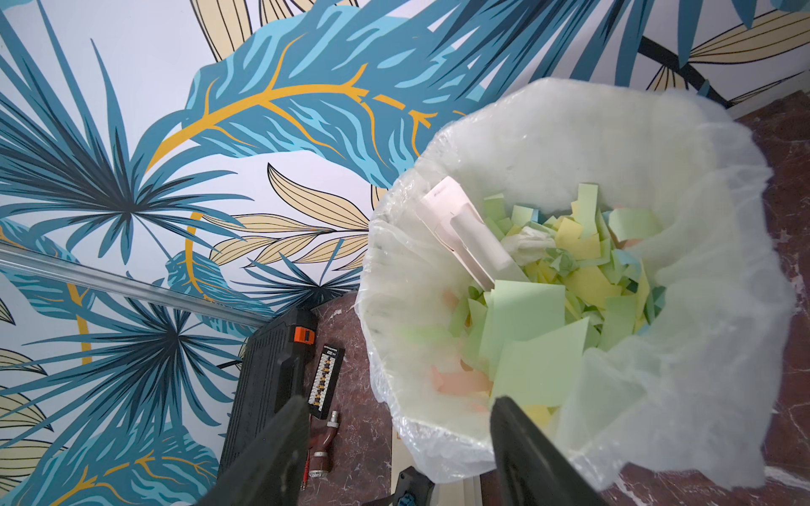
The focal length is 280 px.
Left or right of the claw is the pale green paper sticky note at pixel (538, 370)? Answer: The answer is right.
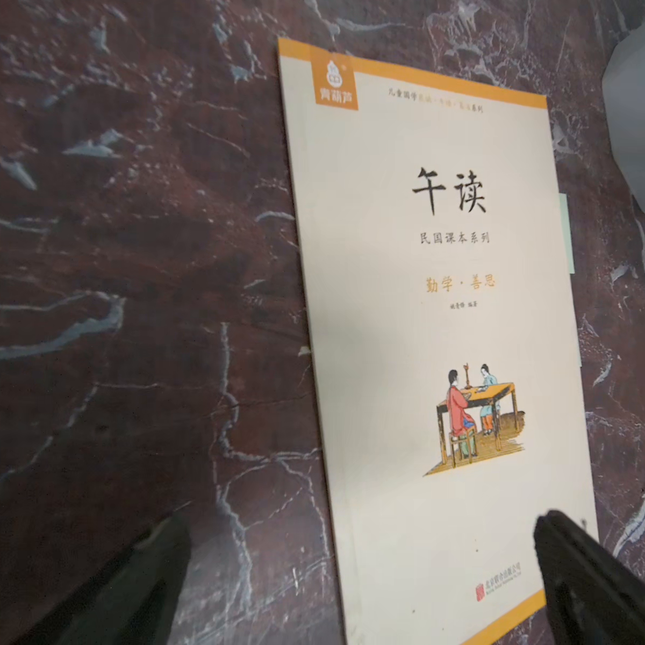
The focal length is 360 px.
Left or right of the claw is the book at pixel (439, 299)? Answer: The answer is right.
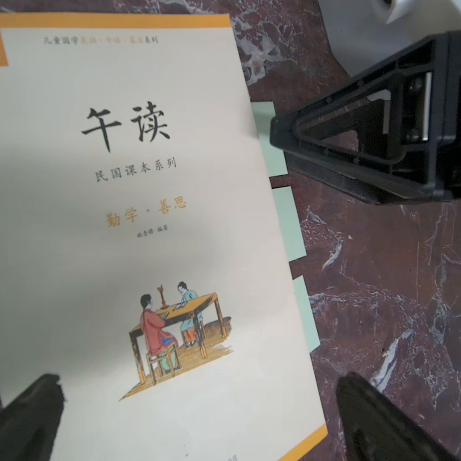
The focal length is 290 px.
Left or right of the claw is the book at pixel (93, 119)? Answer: The answer is left.
